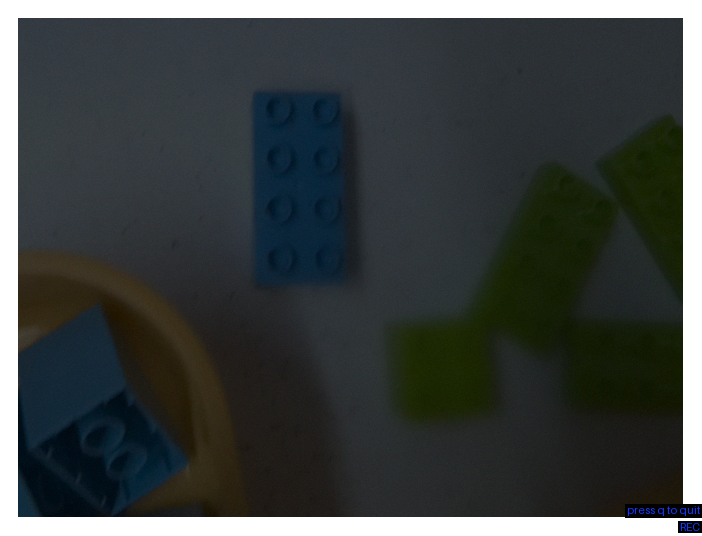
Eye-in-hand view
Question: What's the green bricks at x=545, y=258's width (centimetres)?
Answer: Roughly 3.6 centimeters

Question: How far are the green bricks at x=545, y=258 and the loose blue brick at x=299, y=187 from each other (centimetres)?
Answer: Roughly 9.7 centimeters

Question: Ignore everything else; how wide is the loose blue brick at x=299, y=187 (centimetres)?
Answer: Roughly 3.2 centimeters

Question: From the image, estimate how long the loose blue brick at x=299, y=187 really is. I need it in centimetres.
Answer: Roughly 6.3 centimeters

